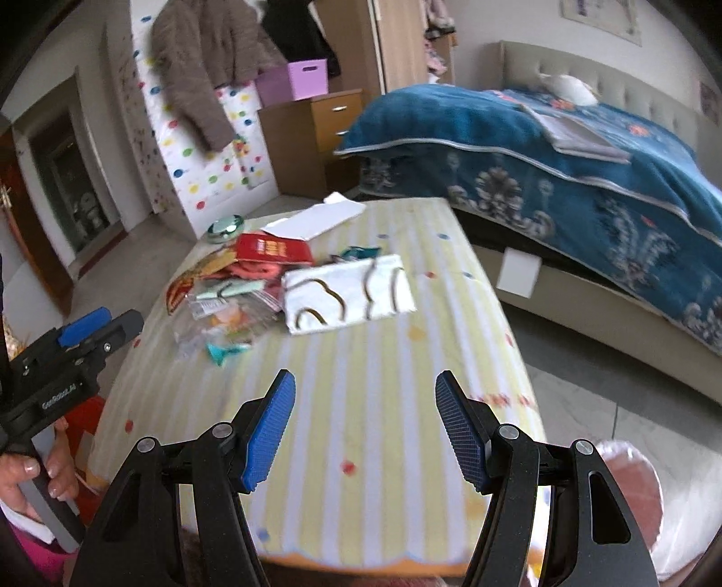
Prompt: What's the span of the white-and-gold packet along its longest direction?
Options: 7.5 centimeters | 12.0 centimeters
Response: 12.0 centimeters

Prompt: Which has the larger depth value, the striped table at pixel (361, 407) or the white paper?
Options: the white paper | the striped table
Response: the white paper

Prompt: In this picture, how far from the camera is the white-and-gold packet?
Options: 25.4 centimeters | 55.6 centimeters
Response: 25.4 centimeters

